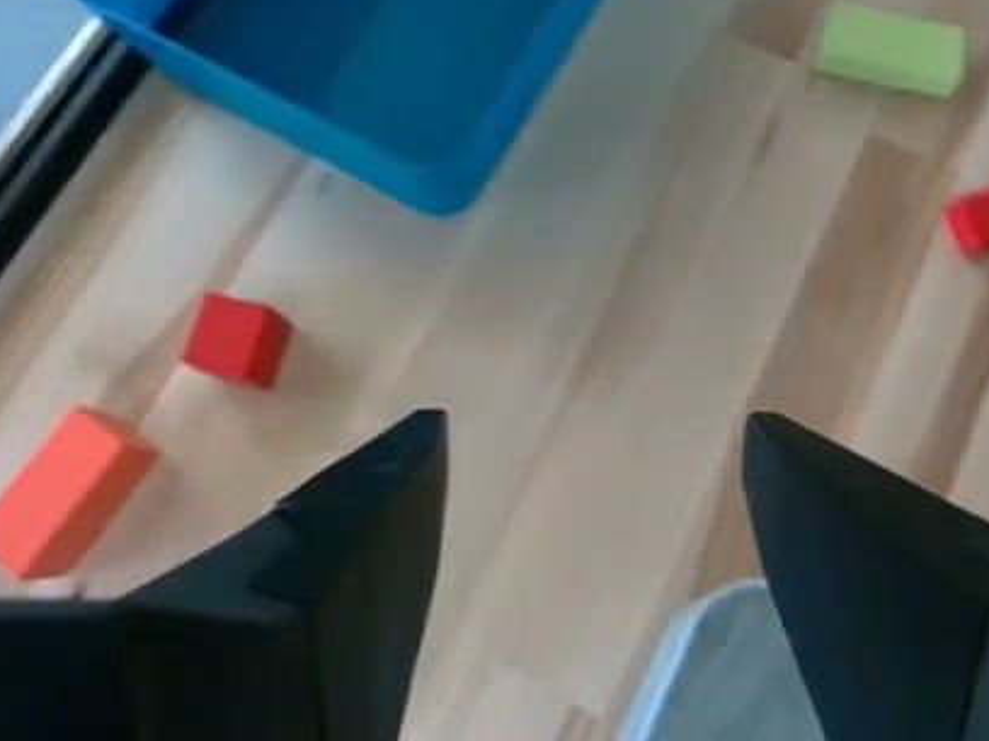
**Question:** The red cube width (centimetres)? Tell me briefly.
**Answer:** Edge to edge, the red cube spans 3.8 centimeters.

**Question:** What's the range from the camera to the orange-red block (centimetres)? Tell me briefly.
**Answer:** The range from the camera to the orange-red block is 29.1 centimeters.

